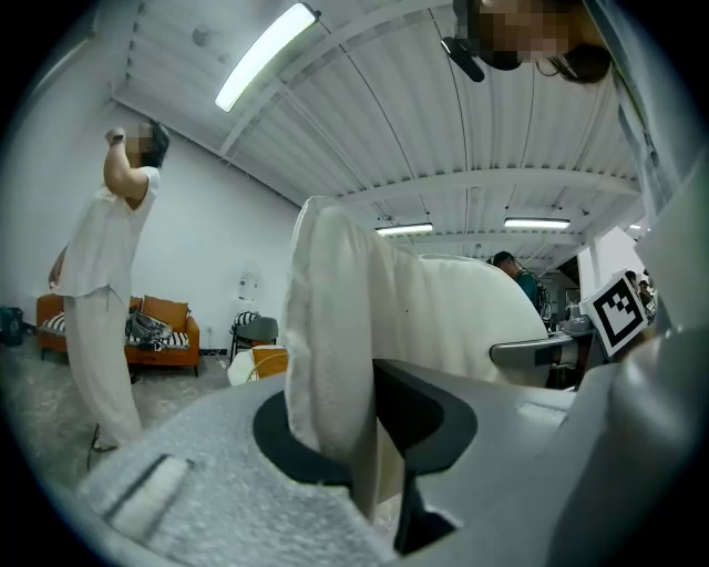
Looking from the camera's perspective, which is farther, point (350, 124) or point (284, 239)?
point (284, 239)

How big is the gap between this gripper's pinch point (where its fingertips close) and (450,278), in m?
0.14

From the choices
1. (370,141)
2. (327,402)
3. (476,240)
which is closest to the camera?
(327,402)

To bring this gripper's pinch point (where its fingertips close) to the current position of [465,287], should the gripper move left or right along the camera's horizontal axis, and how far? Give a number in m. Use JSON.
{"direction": "right", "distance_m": 0.123}

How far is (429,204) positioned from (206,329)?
147.24 inches

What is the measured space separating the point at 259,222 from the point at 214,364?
6.815 feet

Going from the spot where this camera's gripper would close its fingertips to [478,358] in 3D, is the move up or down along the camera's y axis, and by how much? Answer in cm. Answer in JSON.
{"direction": "down", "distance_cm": 3.5}

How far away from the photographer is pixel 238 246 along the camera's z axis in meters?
2.06

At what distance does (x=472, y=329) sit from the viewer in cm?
16.1

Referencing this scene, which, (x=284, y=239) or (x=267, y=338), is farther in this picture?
(x=284, y=239)

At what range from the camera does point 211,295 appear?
1771 millimetres

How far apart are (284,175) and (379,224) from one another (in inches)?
81.69

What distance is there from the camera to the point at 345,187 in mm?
2459

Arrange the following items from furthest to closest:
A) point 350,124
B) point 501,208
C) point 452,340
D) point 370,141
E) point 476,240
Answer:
point 476,240 → point 501,208 → point 370,141 → point 350,124 → point 452,340

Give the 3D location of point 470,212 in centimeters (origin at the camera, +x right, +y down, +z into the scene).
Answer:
(191.4, -114.1, 236.7)

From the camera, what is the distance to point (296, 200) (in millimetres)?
2652

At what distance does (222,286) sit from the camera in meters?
1.90

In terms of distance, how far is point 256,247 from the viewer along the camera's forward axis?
229.3cm

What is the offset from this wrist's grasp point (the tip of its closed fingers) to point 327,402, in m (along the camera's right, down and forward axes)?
(-0.022, 0.007, -0.039)

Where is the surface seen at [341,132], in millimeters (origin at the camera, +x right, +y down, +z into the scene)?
(-152, -1614, 1468)

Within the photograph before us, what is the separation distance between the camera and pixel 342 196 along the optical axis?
2.65 meters

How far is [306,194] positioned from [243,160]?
46.91 inches

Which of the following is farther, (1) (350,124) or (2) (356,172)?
(2) (356,172)

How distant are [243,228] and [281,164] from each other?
3.577ft

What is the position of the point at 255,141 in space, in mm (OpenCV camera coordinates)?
(-1281, -1779, 1573)

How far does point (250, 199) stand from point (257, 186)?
0.844ft

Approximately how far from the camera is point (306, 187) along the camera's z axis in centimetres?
255.8
